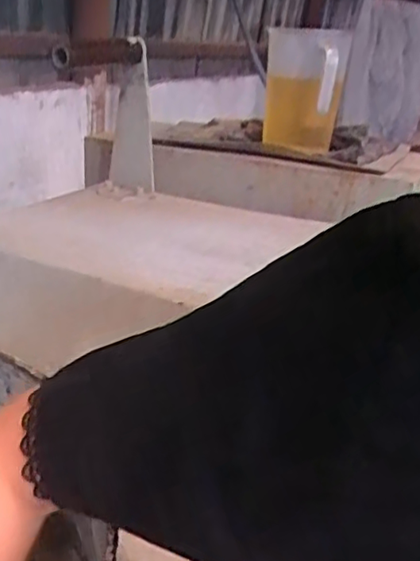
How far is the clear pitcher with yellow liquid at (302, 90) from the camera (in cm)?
81.7
